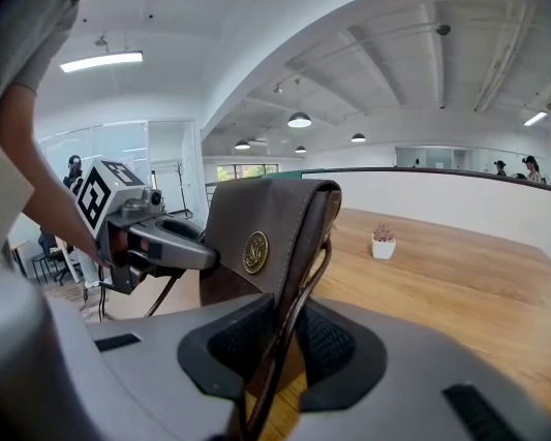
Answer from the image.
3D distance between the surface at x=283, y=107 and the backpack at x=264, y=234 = 5.41 meters
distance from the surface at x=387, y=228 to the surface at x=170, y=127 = 4.07 meters
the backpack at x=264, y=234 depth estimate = 0.11 meters
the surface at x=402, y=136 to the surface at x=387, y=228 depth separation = 3.59 meters
